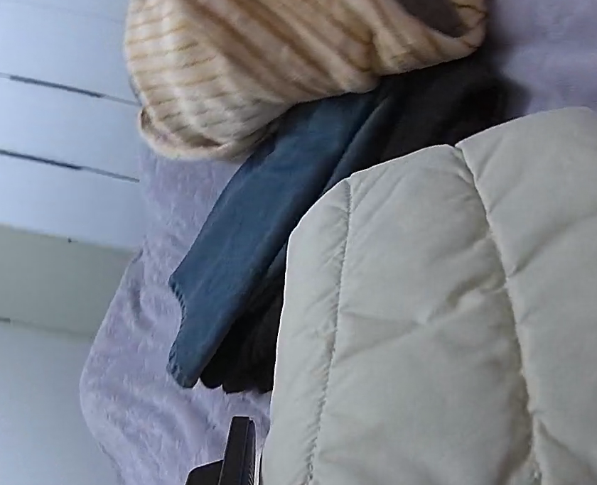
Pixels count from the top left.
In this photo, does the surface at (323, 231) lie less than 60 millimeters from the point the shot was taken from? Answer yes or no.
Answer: No
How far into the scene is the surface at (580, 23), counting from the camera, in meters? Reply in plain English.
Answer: The estimated depth of the surface at (580, 23) from the camera is 0.214 meters.
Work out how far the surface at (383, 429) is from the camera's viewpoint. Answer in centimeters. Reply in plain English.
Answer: In this image, the depth of the surface at (383, 429) is roughly 7.1 centimeters.
